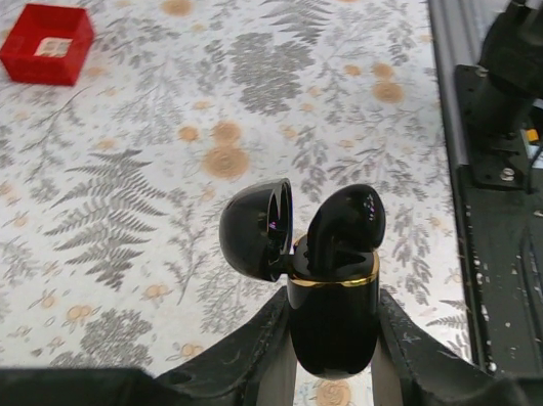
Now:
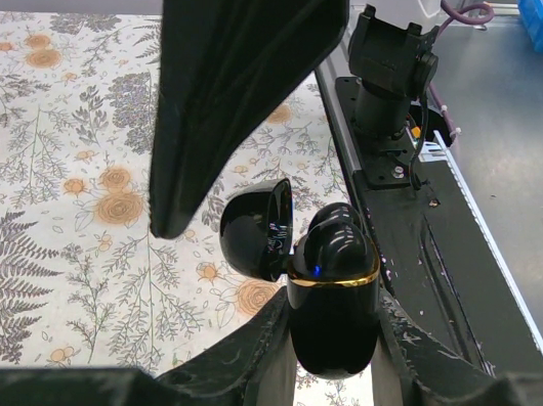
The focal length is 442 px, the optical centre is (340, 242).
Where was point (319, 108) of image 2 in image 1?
[433, 94]
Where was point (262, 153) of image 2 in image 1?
[369, 131]
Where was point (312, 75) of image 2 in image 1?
[432, 58]
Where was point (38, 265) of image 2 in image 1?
[146, 203]
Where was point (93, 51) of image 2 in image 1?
[222, 6]
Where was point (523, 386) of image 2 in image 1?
on the gripper
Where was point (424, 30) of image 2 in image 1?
out of view
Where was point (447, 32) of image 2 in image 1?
out of view
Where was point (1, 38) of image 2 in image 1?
out of view
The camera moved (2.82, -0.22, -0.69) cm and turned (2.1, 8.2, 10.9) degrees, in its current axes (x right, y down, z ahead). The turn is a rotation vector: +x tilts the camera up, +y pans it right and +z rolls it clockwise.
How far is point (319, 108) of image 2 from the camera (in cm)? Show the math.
Same point in image 1: (433, 94)
Lens distortion: small
Without the rotation = (433, 94) rotated by (-2.1, -8.2, -10.9) degrees = (341, 105)
Disparity in x = 341 - 319 = 22 px
Pixels from centre = 341 - 340 = 1 px
Depth = (focal length · move right - pixels from centre · move ahead) / disparity = (442 · 2.82 - 1 · (-0.69)) / 22 = (1246.44 - (-0.69)) / 22 = 1247.13 / 22 = 56.7 cm
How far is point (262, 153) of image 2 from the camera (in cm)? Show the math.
Same point in image 1: (369, 131)
Lens distortion: small
Without the rotation = (369, 131) rotated by (-2.1, -8.2, -10.9) degrees = (286, 150)
Disparity in x = 286 - 262 = 24 px
Pixels from centre = 286 - 340 = -54 px
Depth = (focal length · move right - pixels from centre · move ahead) / disparity = (442 · 2.82 - (-54) · (-0.69)) / 24 = (1246.44 - 37.26) / 24 = 1209.18 / 24 = 50.4 cm
